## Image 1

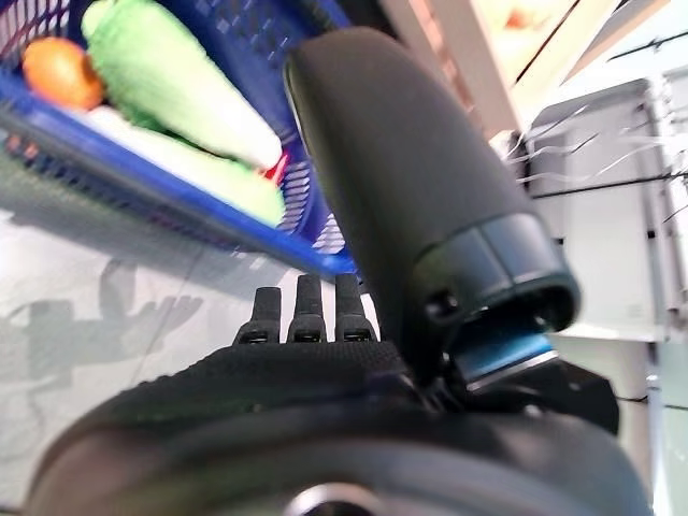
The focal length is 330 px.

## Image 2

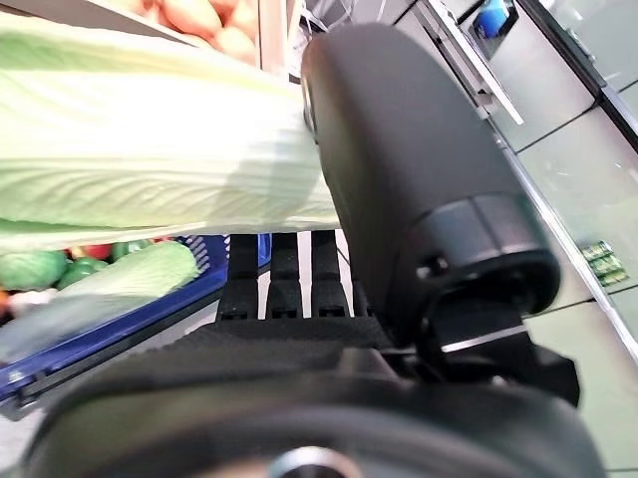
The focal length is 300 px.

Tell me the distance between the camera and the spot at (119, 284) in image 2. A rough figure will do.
Approx. 19 inches.
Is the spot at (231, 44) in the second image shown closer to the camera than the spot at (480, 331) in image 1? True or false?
False.
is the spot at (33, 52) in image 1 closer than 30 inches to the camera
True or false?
True.
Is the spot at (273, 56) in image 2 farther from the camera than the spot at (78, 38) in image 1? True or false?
True.
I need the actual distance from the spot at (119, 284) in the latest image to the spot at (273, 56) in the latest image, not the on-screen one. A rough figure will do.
Approx. 17 inches.
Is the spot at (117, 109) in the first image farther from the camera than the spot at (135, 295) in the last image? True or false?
False.
